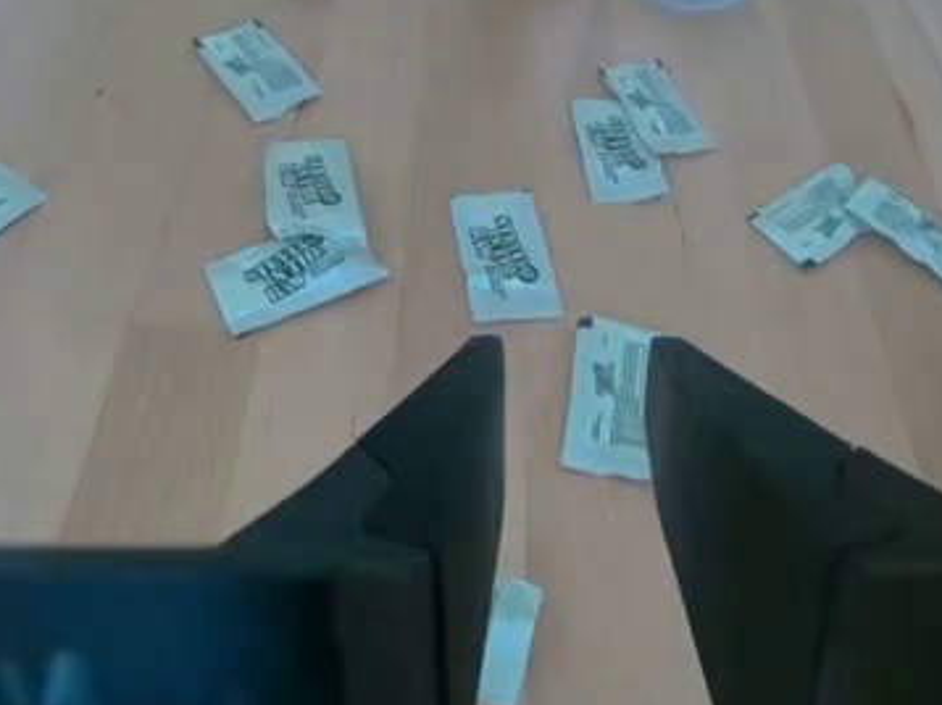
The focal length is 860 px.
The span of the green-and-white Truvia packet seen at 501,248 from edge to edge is 0.034 m.
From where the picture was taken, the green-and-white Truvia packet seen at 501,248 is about 0.341 m away.
